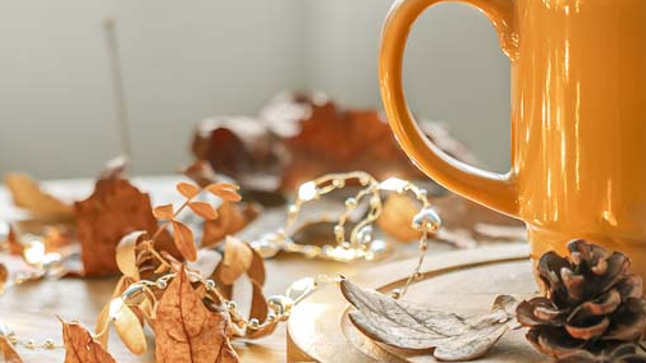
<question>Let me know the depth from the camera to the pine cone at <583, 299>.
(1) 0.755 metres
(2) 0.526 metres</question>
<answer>1</answer>
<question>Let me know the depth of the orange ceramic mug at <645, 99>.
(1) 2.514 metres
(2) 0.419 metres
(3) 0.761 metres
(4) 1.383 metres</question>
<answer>3</answer>
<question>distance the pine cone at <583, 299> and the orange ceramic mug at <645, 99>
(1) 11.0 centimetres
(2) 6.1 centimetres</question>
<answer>2</answer>
